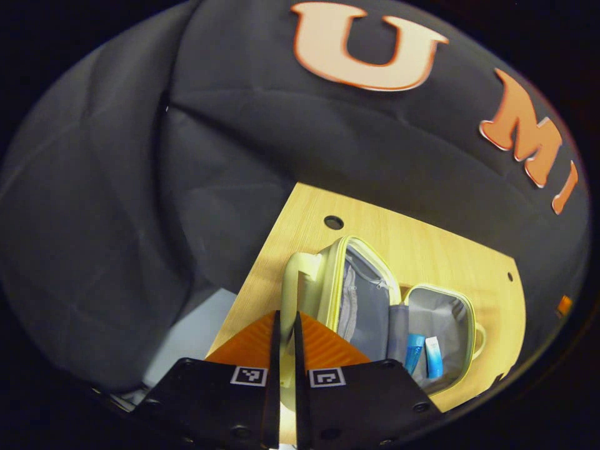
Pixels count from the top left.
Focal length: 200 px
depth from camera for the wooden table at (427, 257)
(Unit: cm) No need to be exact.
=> ~52 cm
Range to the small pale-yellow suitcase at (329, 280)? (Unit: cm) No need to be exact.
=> ~19 cm
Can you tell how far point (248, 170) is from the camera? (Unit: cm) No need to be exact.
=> ~61 cm
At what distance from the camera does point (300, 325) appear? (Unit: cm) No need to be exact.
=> ~12 cm
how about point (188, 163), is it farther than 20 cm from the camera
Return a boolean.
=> true
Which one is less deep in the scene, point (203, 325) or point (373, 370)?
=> point (373, 370)
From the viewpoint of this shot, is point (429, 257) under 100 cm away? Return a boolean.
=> true
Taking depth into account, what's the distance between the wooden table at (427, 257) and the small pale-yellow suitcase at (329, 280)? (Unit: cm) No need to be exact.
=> ~50 cm
